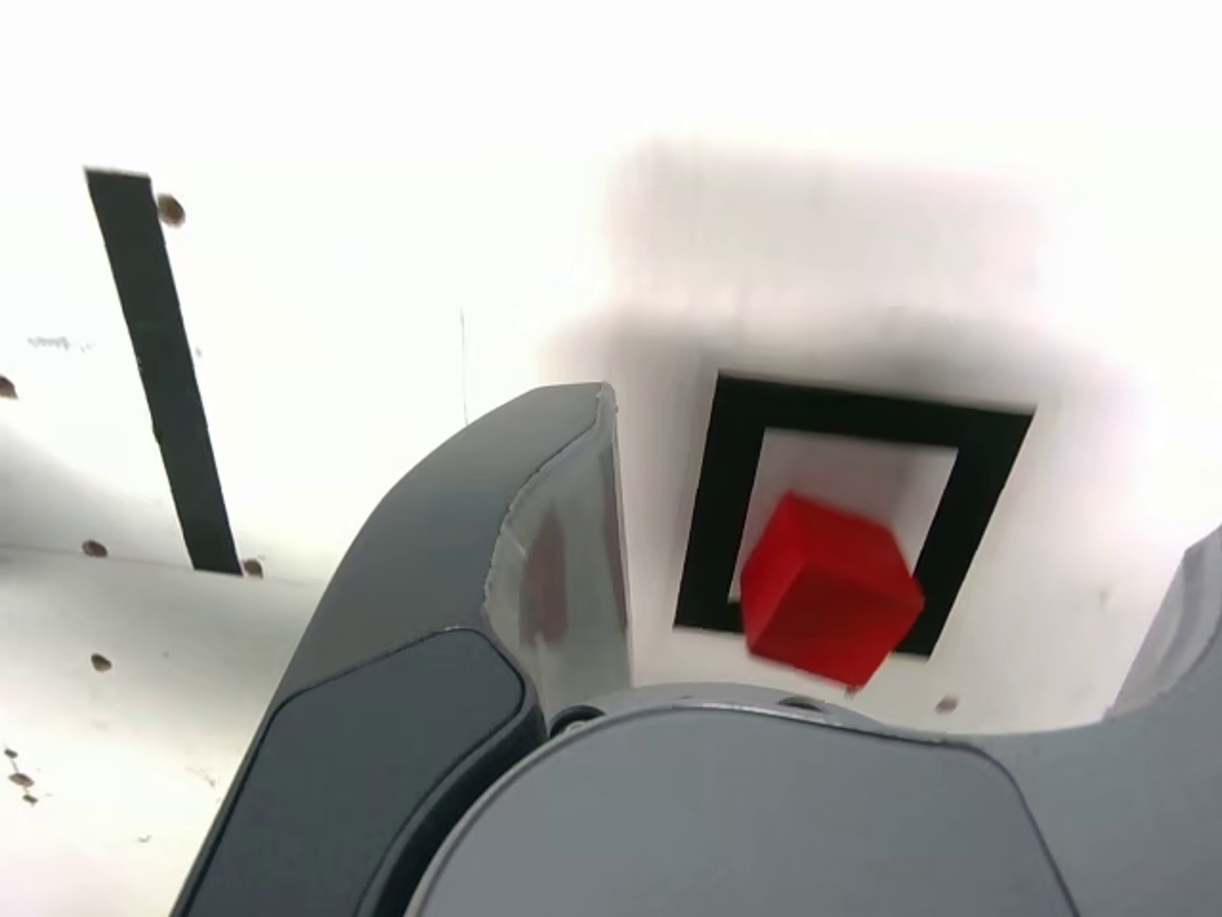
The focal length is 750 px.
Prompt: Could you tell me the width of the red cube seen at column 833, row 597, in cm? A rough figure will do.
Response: Looks like 6 cm.

